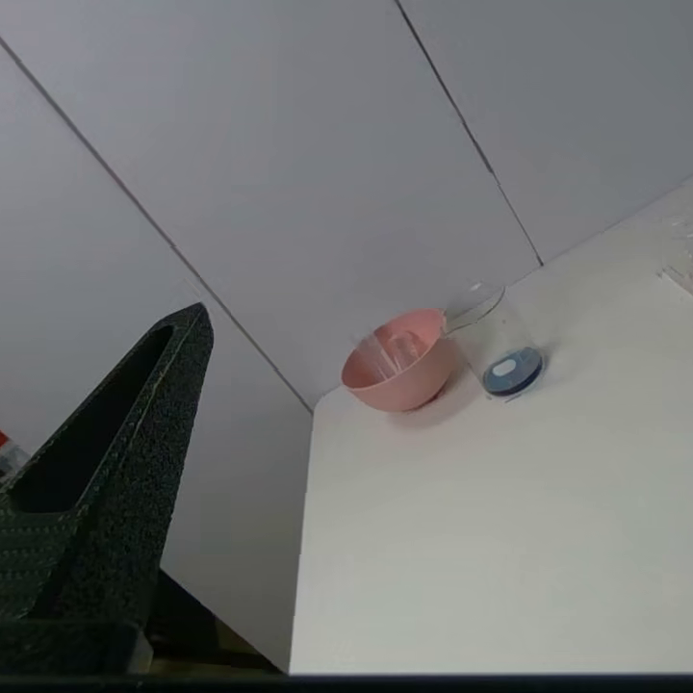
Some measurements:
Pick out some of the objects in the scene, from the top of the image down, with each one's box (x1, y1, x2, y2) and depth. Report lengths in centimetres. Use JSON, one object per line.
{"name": "clear glass beaker", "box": [447, 283, 544, 398], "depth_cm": 69.0}
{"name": "pink bowl", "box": [341, 309, 458, 412], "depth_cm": 71.2}
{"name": "clear plastic cup", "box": [350, 330, 427, 382], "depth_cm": 81.7}

